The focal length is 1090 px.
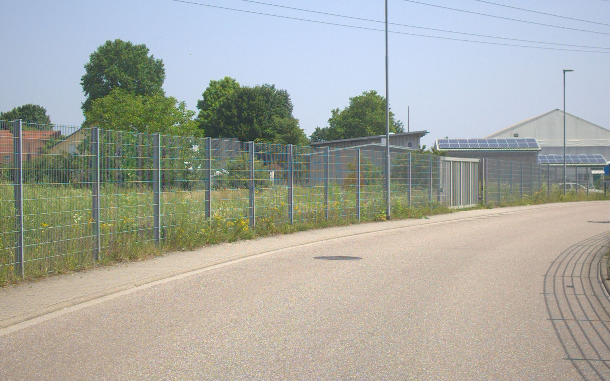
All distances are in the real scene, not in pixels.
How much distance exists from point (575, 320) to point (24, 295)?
616 centimetres

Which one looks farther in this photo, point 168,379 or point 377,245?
point 377,245

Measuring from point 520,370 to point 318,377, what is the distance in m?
1.64

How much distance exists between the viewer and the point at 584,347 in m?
9.62

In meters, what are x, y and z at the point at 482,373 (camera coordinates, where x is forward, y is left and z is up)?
(8.33, -1.37, -1.42)

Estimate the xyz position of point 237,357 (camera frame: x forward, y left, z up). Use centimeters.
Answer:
(888, 53, -138)

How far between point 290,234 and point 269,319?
44.2 feet

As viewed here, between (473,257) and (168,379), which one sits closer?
(168,379)

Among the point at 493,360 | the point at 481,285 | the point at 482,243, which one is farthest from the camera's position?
the point at 482,243

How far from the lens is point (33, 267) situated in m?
14.2

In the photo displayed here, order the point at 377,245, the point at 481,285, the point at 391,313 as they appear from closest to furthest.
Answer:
1. the point at 391,313
2. the point at 481,285
3. the point at 377,245

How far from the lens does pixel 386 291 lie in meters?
13.8

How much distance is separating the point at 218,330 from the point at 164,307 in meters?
1.85

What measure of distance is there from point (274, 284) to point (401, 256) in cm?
521

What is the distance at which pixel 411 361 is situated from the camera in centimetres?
881

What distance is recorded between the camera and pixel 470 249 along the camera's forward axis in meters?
21.2

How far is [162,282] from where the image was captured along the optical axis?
14.7 meters

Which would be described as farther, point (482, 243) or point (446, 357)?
point (482, 243)

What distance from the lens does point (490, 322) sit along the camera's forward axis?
1120 cm

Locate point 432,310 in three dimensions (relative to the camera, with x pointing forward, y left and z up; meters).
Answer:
(12.04, -1.43, -1.37)

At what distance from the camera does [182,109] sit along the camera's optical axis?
71.8 meters

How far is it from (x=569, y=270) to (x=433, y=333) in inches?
299

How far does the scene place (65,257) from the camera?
15.2 metres
